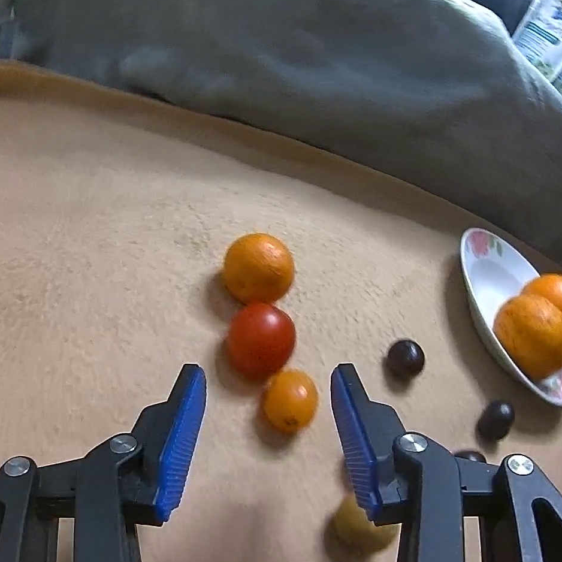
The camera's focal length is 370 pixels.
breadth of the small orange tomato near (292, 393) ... 2.3cm
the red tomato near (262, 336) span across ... 2.9cm
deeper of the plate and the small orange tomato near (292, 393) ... the plate
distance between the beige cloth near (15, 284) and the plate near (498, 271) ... 37.7cm
